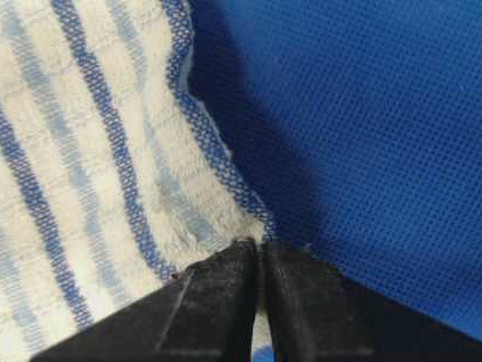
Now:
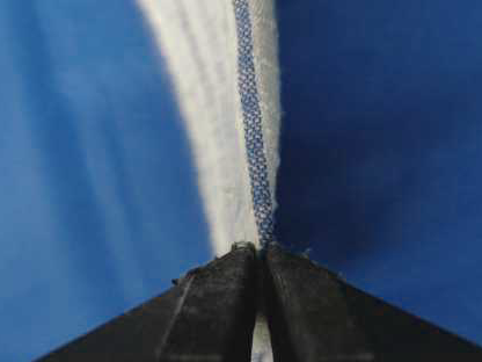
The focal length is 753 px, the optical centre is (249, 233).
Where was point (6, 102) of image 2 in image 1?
out of view
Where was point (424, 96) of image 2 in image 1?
out of view
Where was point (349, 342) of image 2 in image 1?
on the gripper
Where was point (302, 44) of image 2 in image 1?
out of view
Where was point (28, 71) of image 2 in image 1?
out of view
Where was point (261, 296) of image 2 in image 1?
on the gripper
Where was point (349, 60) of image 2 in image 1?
out of view
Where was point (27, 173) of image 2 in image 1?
out of view
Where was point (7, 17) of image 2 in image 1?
out of view
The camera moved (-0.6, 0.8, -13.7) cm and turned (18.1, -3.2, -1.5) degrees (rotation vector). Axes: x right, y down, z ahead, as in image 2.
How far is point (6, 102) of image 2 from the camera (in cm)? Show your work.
In image 1: out of view, so can't triangulate
Estimated depth ≈ 36.2 cm
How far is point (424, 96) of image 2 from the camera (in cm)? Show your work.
In image 1: out of view, so can't triangulate
Estimated depth ≈ 31.8 cm
